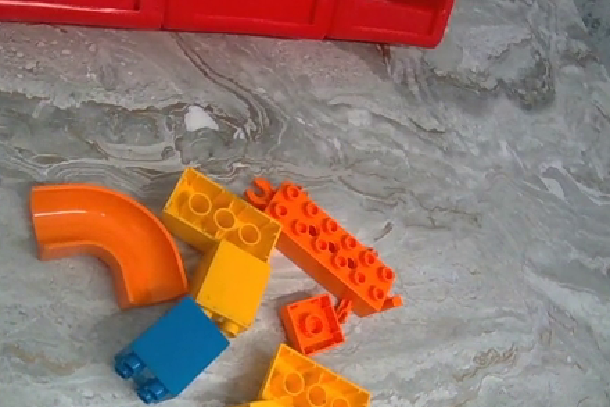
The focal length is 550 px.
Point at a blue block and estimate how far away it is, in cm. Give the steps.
Location: (168, 357)
Edges: (136, 384), (209, 319)
Span in the image = √((209 − 136)² + (384 − 319)²) = 98 px
Real span ≈ 4.5 cm
Depth = focal length × real span ÷ span in the image = 550 × 4.5 ÷ 98 = 25.3 cm
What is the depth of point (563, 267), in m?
0.49
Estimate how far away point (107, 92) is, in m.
0.31
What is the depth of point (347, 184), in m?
0.39
